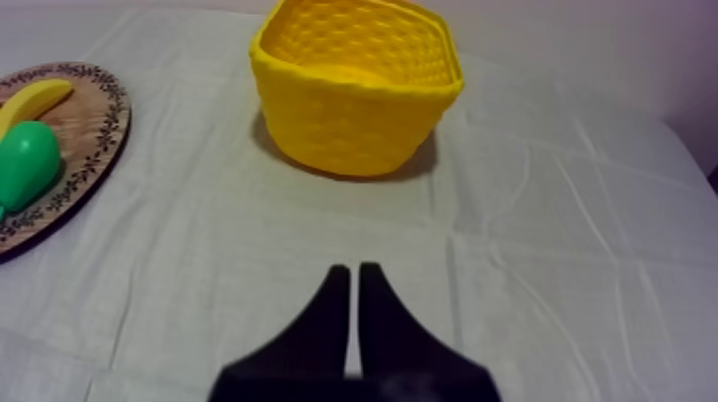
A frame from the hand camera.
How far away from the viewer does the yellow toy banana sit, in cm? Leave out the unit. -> 33.1
